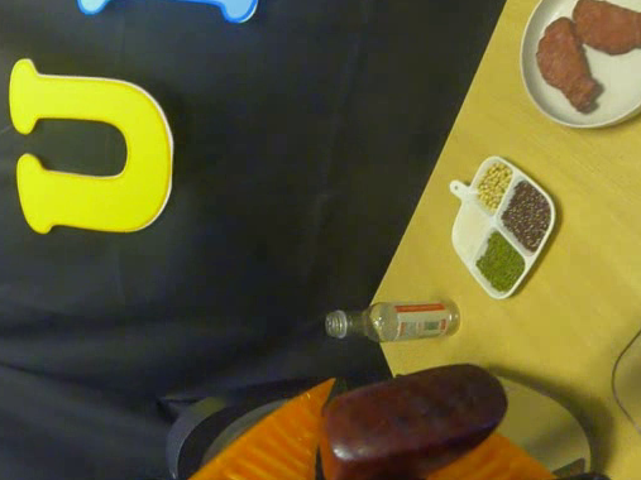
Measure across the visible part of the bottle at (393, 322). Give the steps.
Physical span ≈ 20.6 cm
Edges: (324, 324), (456, 321)
Span in pixels = √((456 − 324)² + (324 − 321)²) = 132 px
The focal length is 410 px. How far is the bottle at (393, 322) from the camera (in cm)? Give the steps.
Depth = focal length × physical span ÷ span in pixels = 410 × 20.6 ÷ 132 = 64.0 cm
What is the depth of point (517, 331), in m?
0.485
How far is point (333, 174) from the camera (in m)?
0.725
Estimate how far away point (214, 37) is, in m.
0.544
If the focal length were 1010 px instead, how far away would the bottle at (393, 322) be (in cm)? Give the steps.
Depth = focal length × physical span ÷ span in pixels = 1010 × 20.6 ÷ 132 = 157.6 cm
